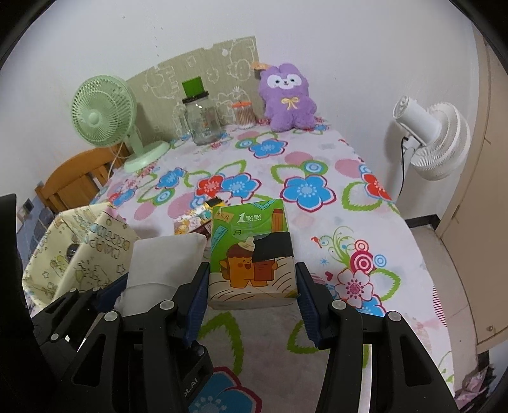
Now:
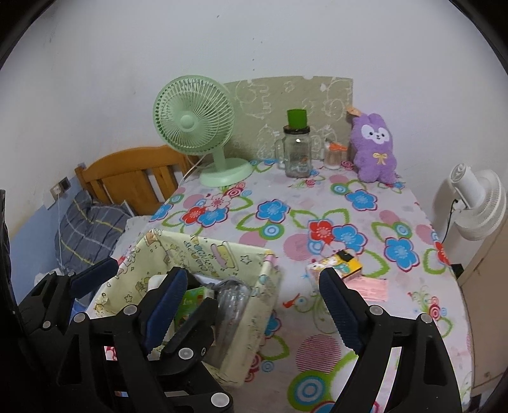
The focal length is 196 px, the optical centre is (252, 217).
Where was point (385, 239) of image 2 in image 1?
[286, 180]
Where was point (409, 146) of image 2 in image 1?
[336, 90]
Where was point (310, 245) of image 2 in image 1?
[193, 201]
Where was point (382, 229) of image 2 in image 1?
[284, 171]
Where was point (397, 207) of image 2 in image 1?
[311, 147]
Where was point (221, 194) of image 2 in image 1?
[136, 177]
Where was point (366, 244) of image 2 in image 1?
[258, 189]
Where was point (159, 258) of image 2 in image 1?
[68, 237]
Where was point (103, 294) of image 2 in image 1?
[26, 271]
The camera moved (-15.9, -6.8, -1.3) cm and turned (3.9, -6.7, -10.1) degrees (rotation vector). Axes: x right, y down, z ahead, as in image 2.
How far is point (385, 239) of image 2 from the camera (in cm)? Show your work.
In image 1: (286, 180)
Lens distortion: too large to triangulate
Depth by eye ≈ 31.1 cm
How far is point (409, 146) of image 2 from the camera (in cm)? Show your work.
In image 1: (336, 90)
Lens distortion: too large to triangulate
Depth by eye ≈ 48.2 cm
